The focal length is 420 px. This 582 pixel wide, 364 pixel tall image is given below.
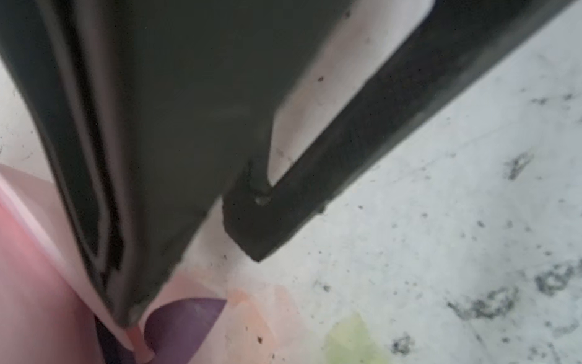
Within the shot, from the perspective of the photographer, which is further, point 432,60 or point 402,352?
point 402,352

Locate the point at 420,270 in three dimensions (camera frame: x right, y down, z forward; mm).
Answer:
(33, 22, 119)

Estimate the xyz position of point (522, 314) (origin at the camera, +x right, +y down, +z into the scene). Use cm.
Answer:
(5.4, 3.0, 11.2)

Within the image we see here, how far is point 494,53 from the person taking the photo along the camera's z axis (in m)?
0.064

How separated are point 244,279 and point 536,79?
91mm

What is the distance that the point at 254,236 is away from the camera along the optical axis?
9.8cm

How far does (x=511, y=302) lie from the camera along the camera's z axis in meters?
0.113

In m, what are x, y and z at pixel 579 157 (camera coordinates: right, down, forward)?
(0.067, -0.004, 0.119)

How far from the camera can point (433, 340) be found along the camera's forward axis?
4.47 inches

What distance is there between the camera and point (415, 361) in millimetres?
113

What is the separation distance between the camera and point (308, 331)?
12.1 centimetres

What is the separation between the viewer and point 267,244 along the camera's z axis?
95mm

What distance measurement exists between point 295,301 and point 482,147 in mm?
62

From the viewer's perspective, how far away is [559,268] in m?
0.113

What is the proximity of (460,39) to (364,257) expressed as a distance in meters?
0.069

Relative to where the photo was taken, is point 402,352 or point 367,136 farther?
point 402,352

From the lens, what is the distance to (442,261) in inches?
4.66
